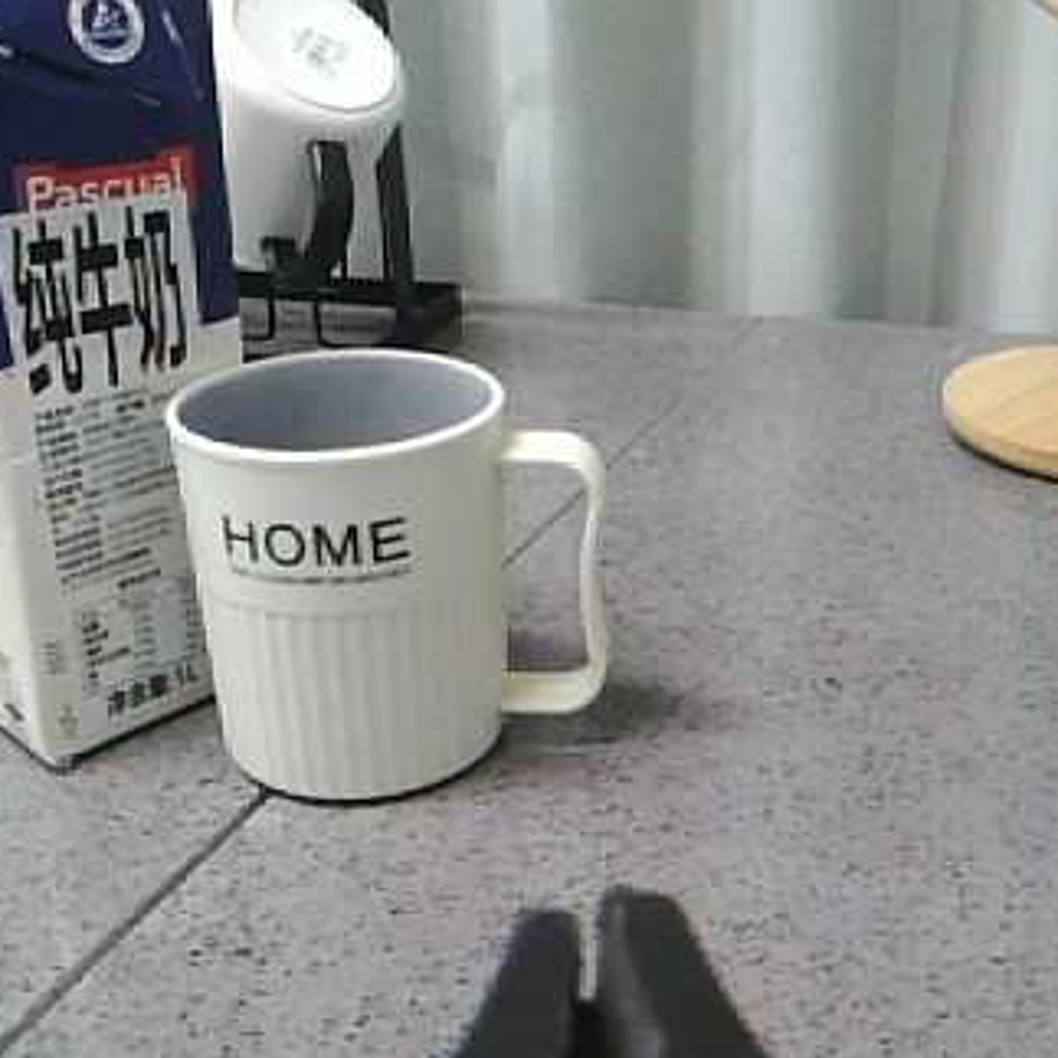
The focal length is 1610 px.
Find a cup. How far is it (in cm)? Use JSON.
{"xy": [339, 476], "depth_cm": 36.6}
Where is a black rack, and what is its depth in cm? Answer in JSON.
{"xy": [404, 312], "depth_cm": 75.0}
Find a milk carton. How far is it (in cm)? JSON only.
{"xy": [21, 60], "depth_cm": 35.7}
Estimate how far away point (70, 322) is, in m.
0.39
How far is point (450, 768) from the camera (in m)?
0.41
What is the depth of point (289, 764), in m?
0.40
